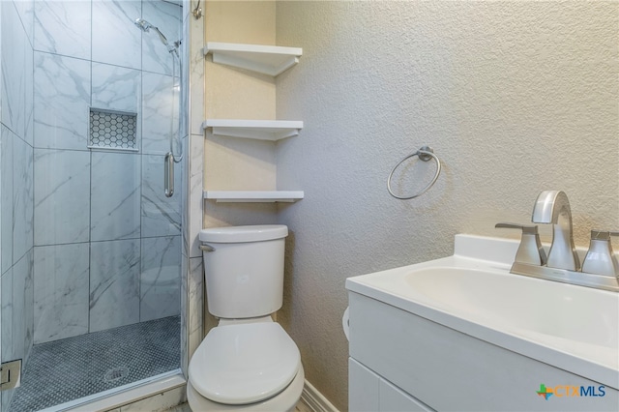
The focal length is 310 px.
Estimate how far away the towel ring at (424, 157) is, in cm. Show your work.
Opposite edges: (388, 194), (438, 156)
True size: about 19.1 cm
Size in pixels = sqrt((438 - 388)^2 + (194 - 156)^2) = 63 px
Depth = focal length * true size / size in pixels = 310 * 19.1 / 63 = 94.0 cm
